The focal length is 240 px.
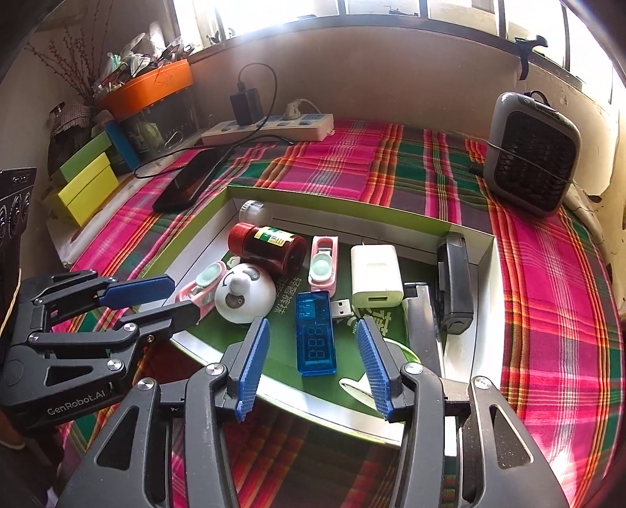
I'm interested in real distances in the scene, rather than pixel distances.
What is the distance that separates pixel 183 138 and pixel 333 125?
38.7 centimetres

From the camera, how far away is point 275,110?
434mm

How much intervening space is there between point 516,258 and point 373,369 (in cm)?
18.7

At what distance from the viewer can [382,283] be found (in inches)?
5.68

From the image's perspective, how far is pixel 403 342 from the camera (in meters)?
0.138

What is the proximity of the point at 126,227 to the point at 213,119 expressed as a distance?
387 millimetres

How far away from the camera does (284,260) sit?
159 mm

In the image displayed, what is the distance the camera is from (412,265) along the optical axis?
17.3 cm

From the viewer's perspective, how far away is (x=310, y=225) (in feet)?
0.681

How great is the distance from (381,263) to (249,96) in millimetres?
379

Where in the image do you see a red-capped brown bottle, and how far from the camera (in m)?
(270, 246), 0.163 m

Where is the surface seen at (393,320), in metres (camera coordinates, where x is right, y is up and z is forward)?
(0.054, -0.038, 0.148)

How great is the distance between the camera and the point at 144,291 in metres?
0.139

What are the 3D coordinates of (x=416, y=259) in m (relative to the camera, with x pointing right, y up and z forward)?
(0.082, 0.002, 0.176)

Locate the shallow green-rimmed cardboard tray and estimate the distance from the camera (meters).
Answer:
(485, 250), 0.149 meters

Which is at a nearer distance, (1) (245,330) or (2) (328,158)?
(1) (245,330)

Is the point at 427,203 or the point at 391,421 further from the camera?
the point at 427,203

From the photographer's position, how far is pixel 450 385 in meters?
0.070

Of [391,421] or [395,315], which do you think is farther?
[395,315]
